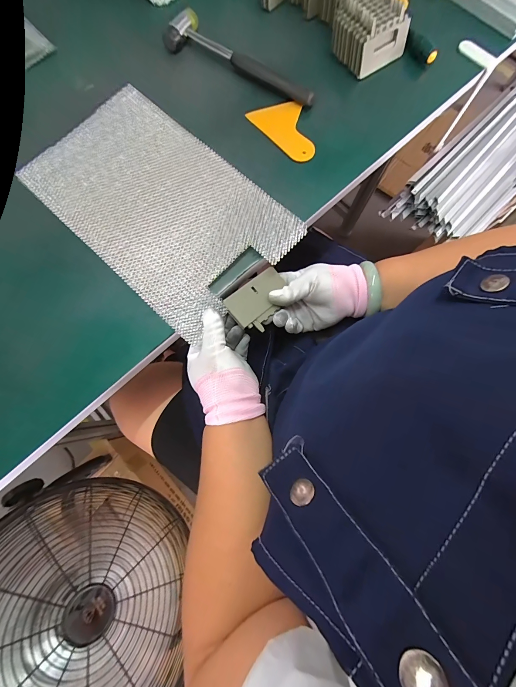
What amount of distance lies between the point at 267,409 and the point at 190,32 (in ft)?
1.788

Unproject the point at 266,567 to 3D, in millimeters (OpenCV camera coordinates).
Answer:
(5, 127, 164)

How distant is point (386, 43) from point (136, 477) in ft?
3.467

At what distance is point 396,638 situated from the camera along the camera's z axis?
0.104 m

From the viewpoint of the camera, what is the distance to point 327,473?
0.164m

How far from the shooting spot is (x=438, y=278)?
25.9cm

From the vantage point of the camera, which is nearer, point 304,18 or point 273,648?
point 273,648

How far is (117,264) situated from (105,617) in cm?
60.8

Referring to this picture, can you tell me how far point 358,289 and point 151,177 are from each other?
30.4 centimetres

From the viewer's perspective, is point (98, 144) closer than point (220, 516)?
No

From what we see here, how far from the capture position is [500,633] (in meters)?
0.100

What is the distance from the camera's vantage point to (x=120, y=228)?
37.0cm

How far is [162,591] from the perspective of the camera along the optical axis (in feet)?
1.877

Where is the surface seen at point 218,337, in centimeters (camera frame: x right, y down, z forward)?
(-4.3, -0.7, 31.7)

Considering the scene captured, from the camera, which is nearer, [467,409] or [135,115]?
[467,409]

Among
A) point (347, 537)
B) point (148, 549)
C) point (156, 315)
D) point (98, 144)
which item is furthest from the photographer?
point (148, 549)

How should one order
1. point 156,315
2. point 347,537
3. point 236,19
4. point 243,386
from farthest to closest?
point 236,19
point 156,315
point 243,386
point 347,537

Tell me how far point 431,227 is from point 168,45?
52.8 cm

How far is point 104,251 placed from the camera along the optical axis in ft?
1.175

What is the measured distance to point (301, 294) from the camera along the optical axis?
34.8cm

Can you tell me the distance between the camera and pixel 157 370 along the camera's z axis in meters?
0.499

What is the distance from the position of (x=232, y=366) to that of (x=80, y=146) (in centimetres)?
37.2

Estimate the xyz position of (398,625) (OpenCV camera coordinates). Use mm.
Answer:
(51, 103, 106)
